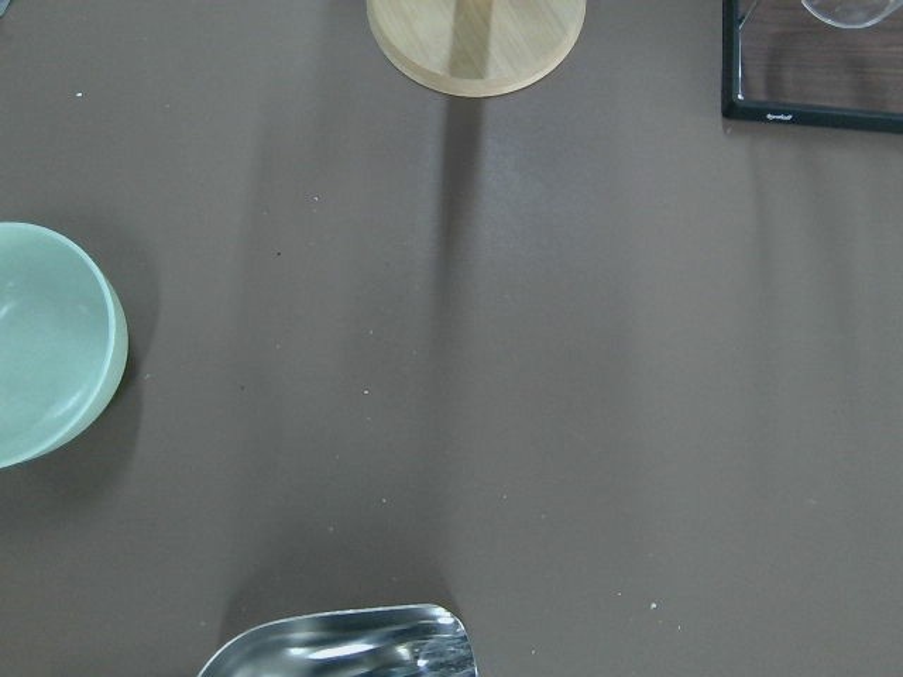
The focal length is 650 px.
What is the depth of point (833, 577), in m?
0.37
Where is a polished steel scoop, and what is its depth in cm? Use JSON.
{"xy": [412, 641], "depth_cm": 35.0}
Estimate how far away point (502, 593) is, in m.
0.37
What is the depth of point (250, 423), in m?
0.39
